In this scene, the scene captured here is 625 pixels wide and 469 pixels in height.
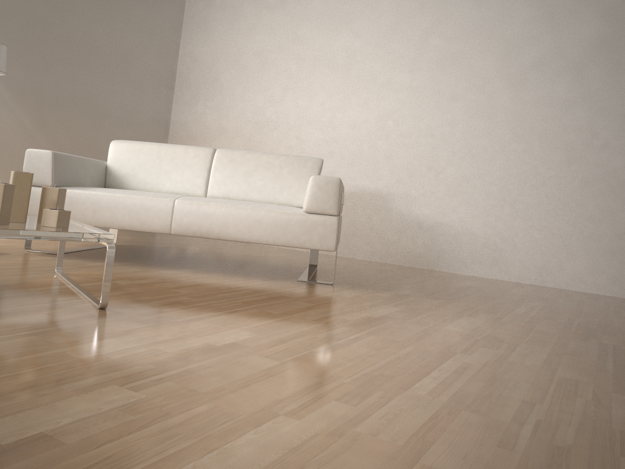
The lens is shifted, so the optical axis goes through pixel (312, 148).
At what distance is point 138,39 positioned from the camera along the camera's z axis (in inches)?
216

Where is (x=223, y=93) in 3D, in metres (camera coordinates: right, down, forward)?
(-0.94, -0.58, 5.60)

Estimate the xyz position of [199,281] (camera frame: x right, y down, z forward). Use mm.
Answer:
(-545, 640, 2588)

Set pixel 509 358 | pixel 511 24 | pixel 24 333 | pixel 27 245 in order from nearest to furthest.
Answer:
pixel 24 333
pixel 509 358
pixel 27 245
pixel 511 24

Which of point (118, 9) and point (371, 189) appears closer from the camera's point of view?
point (371, 189)

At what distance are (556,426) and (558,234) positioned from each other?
3.02 m

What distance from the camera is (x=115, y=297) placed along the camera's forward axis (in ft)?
6.58

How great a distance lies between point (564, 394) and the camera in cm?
135

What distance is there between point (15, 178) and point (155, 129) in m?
3.87

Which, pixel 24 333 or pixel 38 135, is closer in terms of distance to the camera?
pixel 24 333

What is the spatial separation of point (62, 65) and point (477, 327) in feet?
13.6

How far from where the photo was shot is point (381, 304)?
243 cm

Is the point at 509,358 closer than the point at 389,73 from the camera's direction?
Yes

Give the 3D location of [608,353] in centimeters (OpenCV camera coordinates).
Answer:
(104, 72, 188)

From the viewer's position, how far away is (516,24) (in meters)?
4.22

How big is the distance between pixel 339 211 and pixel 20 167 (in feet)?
9.85

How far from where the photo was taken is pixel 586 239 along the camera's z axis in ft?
12.4

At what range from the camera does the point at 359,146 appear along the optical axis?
15.6 ft

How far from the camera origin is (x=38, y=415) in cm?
94

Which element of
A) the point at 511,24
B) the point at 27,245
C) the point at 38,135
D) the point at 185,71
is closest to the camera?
the point at 27,245

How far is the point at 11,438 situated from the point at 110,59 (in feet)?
15.7

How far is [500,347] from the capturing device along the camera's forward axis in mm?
1801

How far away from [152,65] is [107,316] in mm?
4325
